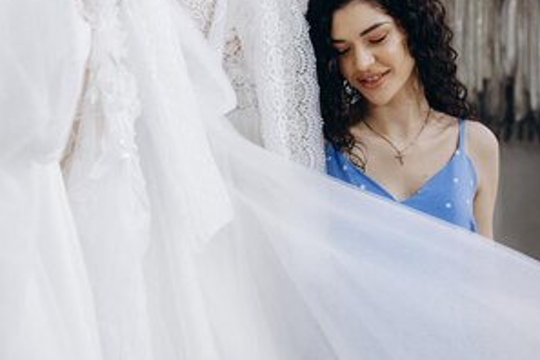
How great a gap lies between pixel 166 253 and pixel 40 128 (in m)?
0.45

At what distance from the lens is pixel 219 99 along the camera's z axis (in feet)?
4.87

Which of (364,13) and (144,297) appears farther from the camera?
(364,13)

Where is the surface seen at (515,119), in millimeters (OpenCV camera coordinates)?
(1365, -341, 5619)

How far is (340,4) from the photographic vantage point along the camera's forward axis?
6.03 ft

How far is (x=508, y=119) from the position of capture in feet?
18.7

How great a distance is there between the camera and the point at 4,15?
893mm

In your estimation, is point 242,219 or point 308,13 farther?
point 308,13

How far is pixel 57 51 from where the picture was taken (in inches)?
35.9

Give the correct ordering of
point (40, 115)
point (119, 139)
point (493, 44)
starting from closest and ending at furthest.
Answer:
point (40, 115) < point (119, 139) < point (493, 44)

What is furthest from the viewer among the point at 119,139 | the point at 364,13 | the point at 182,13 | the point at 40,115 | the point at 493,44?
the point at 493,44

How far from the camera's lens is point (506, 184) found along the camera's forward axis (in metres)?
6.19

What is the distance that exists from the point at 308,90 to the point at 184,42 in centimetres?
36

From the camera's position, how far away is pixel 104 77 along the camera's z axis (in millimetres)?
1222

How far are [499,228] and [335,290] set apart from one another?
4875 mm

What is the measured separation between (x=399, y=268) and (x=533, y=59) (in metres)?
4.11

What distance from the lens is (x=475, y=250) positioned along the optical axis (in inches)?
66.8

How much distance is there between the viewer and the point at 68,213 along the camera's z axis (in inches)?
43.6

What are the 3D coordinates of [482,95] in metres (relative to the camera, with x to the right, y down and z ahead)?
(1.19, -0.48, 5.65)

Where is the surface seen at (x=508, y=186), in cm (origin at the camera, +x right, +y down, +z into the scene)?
(146, 4, 620)

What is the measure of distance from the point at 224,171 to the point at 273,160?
0.09m

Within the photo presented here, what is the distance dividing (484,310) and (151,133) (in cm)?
69

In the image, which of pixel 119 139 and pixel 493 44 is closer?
pixel 119 139
